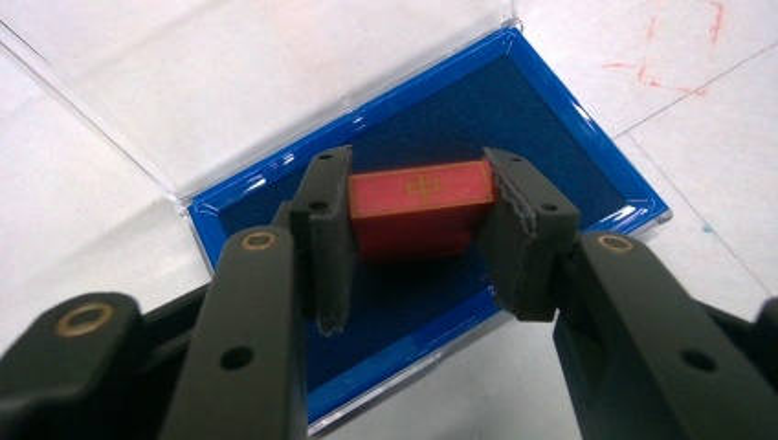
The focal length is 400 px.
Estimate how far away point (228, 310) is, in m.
0.061
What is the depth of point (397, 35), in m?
0.168
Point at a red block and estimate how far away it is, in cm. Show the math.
Position in the image: (417, 209)
Edge pixels: (352, 220), (492, 203)
Size in pixels = sqrt((492 - 352)**2 + (220 - 203)**2) = 141 px
Real size ~ 3.4 cm
Distance from the camera = focal length * real size / size in pixels = 400 * 3.4 / 141 = 9.6 cm
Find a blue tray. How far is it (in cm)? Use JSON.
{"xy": [589, 154], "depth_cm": 12.9}
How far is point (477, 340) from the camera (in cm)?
13.0
